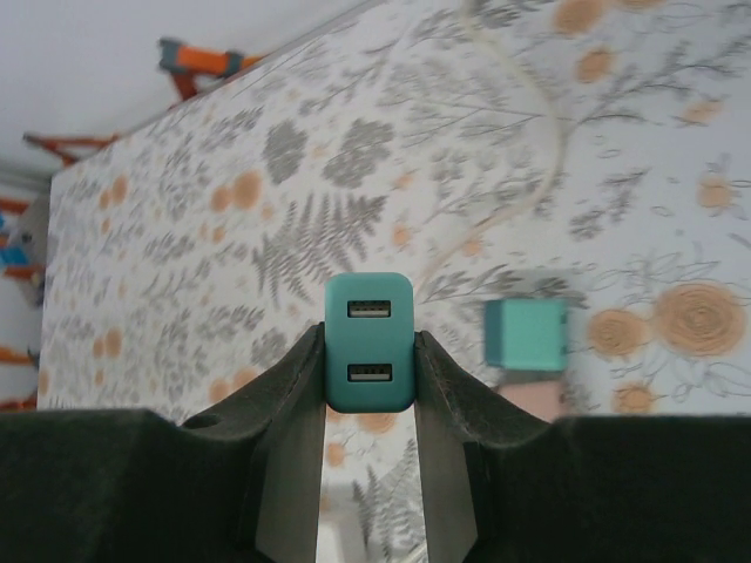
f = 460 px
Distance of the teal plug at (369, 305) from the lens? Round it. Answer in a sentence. The teal plug at (369, 305) sits about 13 cm away.
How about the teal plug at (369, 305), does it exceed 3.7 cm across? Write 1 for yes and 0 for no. 0
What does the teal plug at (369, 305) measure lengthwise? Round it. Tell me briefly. About 4 cm, I think.
